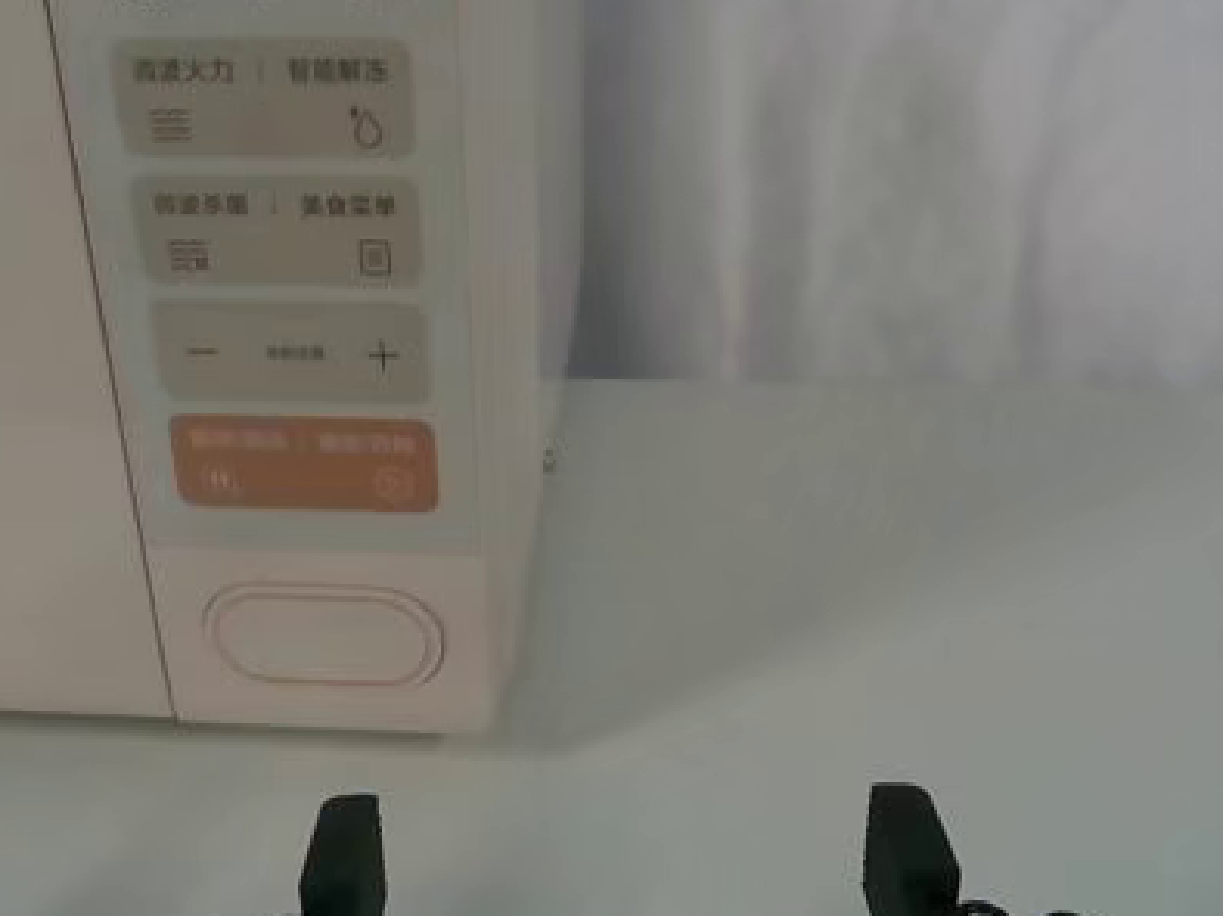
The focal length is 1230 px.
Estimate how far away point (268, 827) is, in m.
0.292
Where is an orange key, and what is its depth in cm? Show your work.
Position in the image: (311, 467)
Edge pixels: (174, 461), (435, 466)
Span in pixels = √((435 − 174)² + (466 − 461)²) = 261 px
True span ≈ 5.8 cm
Depth = focal length × true span / span in pixels = 1230 × 5.8 / 261 = 27.3 cm
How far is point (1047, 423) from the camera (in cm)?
48.7
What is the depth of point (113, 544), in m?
0.284
